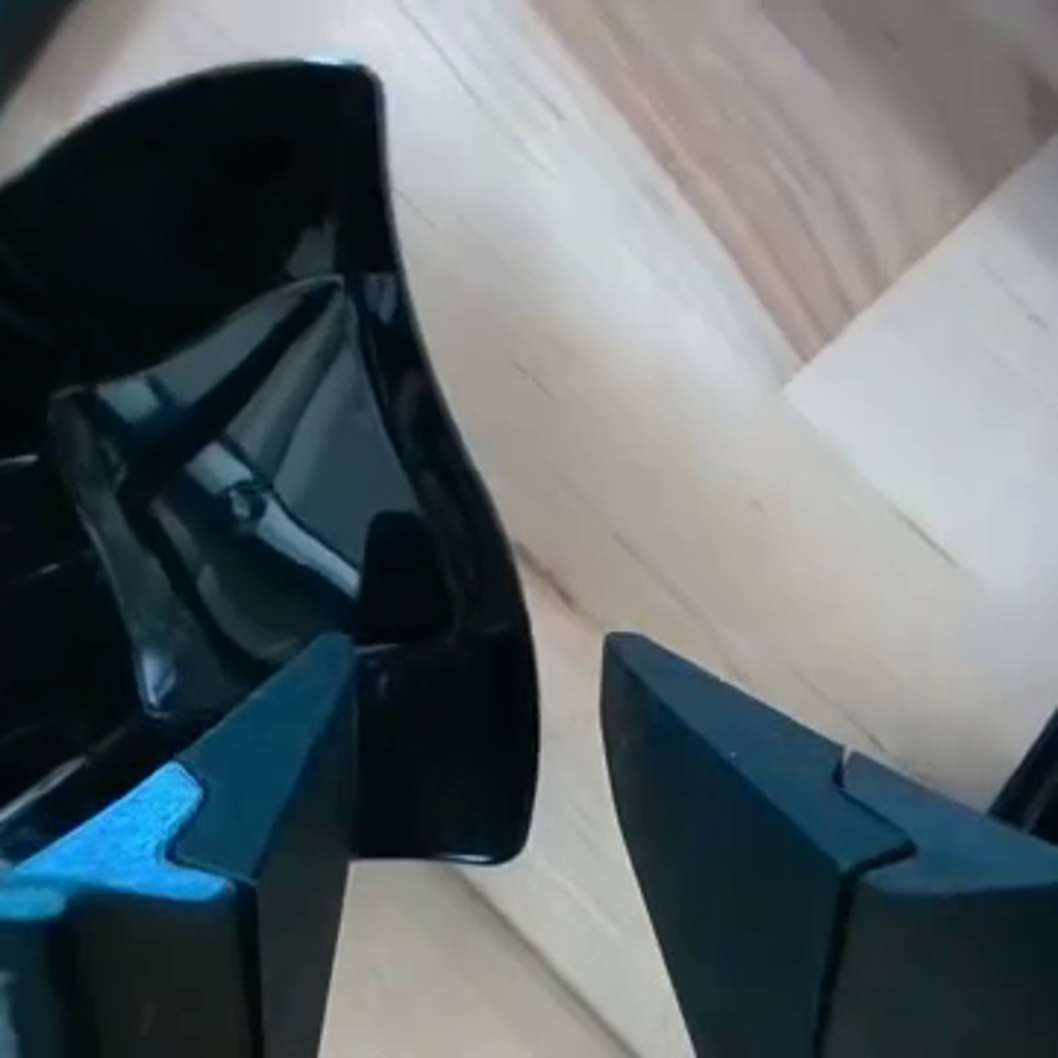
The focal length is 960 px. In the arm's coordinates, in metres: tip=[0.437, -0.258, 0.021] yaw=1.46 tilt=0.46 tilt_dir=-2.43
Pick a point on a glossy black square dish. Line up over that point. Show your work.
Glossy black square dish: at (151, 471)
Where the gripper would land: (503, 684)
Gap right in the image: about -0.060 m
Gap up in the image: about 0.024 m
Image right, in the arm's axes = (cos(yaw), sin(yaw)) = (cos(1.46), sin(1.46)) = (0.111, 0.994)
Image up, in the arm's axes = (-sin(yaw), cos(yaw)) = (-0.994, 0.111)
Move = gap right * image right + gap up * image up = -0.060 * (0.111, 0.994) + 0.024 * (-0.994, 0.111) = (-0.031, -0.057) m
Target = tip + move = (0.437, -0.258) + (-0.031, -0.057) = (0.406, -0.315) m
Length of the move = sqrt((-0.031)^2 + (-0.057)^2) = 0.065 m
Already lined up (within 0.02 m)? 0.065 >= 0.02, so no
